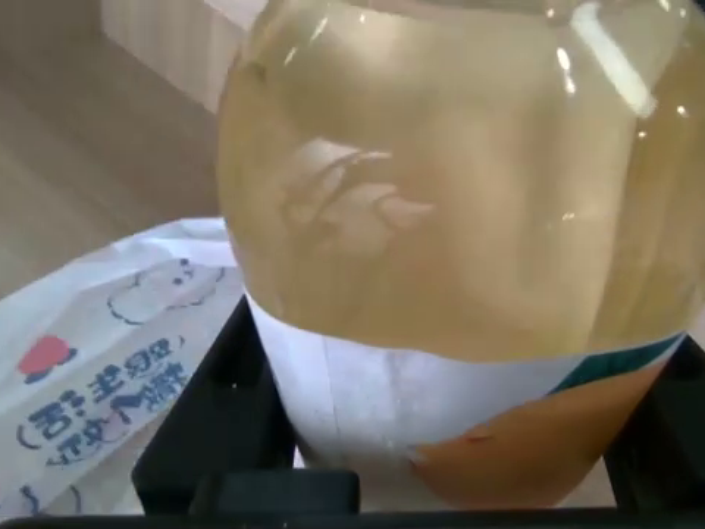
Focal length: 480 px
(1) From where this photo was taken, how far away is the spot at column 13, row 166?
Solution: Roughly 45.4 centimetres
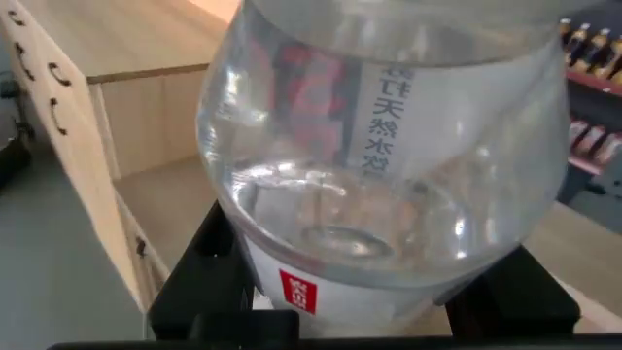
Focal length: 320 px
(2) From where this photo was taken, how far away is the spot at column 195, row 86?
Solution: Roughly 76.2 centimetres
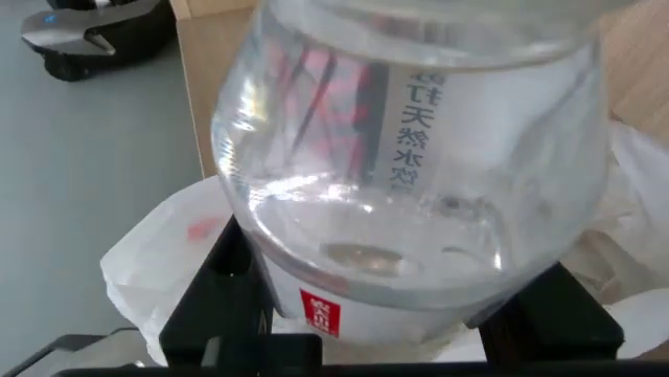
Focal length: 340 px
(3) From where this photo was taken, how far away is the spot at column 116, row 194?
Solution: Roughly 100.8 centimetres
